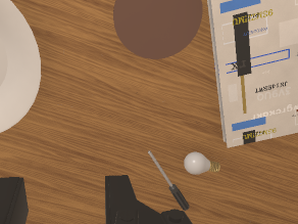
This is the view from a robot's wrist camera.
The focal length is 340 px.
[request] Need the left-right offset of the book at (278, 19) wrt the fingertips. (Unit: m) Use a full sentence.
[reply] For the fingers to line up with the book at (278, 19), the hand should shift 0.203 m to the right.
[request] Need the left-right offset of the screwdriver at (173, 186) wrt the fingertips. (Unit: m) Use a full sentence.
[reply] For the fingers to line up with the screwdriver at (173, 186), the hand should shift 0.113 m to the right.
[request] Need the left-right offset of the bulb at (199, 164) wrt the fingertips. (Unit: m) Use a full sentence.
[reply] For the fingers to line up with the bulb at (199, 164), the hand should shift 0.139 m to the right.
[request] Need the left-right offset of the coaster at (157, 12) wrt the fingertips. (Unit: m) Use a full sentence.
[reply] For the fingers to line up with the coaster at (157, 12), the hand should shift 0.077 m to the right.
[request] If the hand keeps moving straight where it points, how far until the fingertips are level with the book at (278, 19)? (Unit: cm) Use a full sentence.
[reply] Depth-wise, along the approach, the book at (278, 19) lies in front of the fingers by 26.3 cm.
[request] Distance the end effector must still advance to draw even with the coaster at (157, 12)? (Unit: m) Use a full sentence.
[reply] Counting only the direction the gripper points, the coaster at (157, 12) is ahead of the jaw tips by 0.277 m.
